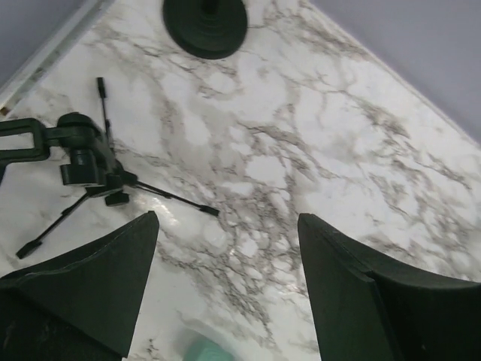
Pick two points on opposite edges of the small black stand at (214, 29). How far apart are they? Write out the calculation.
Real size ≈ 10.1 cm
Edges: (167, 29), (246, 29)
Size in the image = 246 - 167 = 79 px
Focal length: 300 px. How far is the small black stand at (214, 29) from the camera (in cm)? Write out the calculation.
Distance from the camera = focal length * real size / size in the image = 300 * 10.1 / 79 = 38.4 cm
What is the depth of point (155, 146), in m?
0.339
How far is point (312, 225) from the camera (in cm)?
12.4
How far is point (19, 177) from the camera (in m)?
0.295
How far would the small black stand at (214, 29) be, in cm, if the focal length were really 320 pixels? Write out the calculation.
Distance from the camera = focal length * real size / size in the image = 320 * 10.1 / 79 = 40.9 cm
